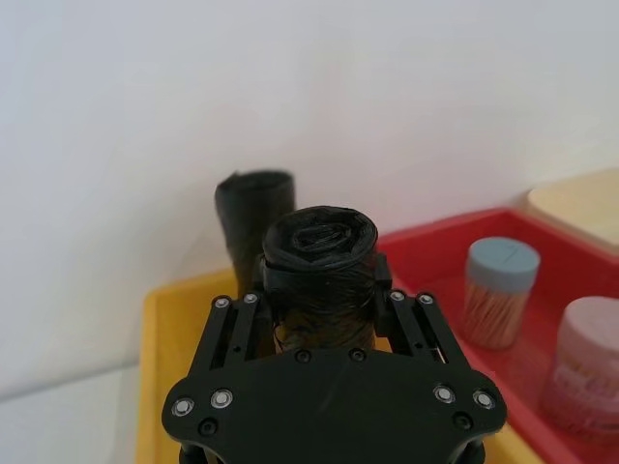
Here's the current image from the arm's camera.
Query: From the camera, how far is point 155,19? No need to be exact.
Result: 23cm
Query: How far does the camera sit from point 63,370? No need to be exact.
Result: 34cm
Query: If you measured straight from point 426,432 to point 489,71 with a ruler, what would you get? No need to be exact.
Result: 35cm
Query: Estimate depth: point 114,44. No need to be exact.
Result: 23cm
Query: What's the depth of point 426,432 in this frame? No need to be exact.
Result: 9cm
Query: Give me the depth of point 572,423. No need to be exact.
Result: 25cm
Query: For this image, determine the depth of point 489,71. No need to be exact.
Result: 34cm
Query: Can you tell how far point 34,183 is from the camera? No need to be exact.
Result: 26cm
